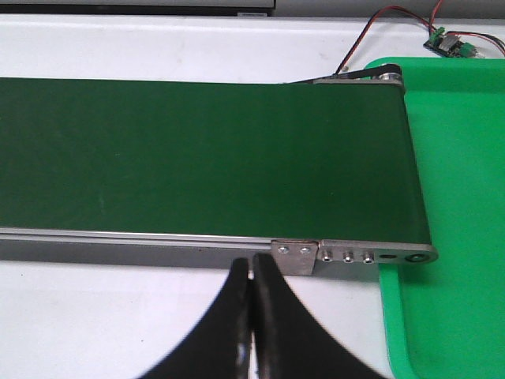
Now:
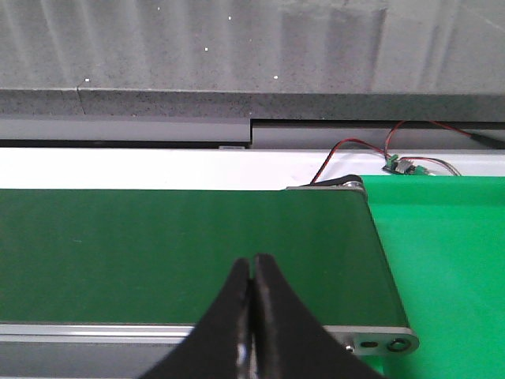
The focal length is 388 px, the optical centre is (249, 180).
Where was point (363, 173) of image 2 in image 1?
[402, 52]
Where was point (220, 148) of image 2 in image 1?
[239, 16]
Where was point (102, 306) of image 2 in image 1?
[128, 214]
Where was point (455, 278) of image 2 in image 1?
[484, 178]
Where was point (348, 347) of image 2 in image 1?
[367, 258]
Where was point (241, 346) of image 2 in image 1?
on the gripper
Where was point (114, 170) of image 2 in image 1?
[123, 45]
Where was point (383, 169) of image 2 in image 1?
[424, 45]
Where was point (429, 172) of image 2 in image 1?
[477, 51]
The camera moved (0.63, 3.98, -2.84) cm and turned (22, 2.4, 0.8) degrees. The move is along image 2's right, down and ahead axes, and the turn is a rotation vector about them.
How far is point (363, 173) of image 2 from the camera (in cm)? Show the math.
In image 1: (402, 52)
Lens distortion: small
With the camera's turn undone = (402, 52) rotated by (-22, -2.4, -0.8) degrees = (376, 204)
Parallax in y = 204 - 173 = 31 px
Pixels from centre = 204 - 180 = 24 px
Depth = (focal length * move down - pixels from centre * move ahead) / parallax = (388 * 3.98 - 24 * (-2.84)) / 31 = (1544.24 - (-68.16)) / 31 = 1612.4 / 31 = 52.0 cm
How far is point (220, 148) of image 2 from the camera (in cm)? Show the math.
In image 1: (239, 16)
Lens distortion: small
With the camera's turn undone = (239, 16) rotated by (-22, -2.4, -0.8) degrees = (223, 174)
Parallax in y = 174 - 148 = 26 px
Pixels from centre = 174 - 180 = -6 px
Depth = (focal length * move down - pixels from centre * move ahead) / parallax = (388 * 3.98 - (-6) * (-2.84)) / 26 = (1544.24 - 17.04) / 26 = 1527.2 / 26 = 58.7 cm
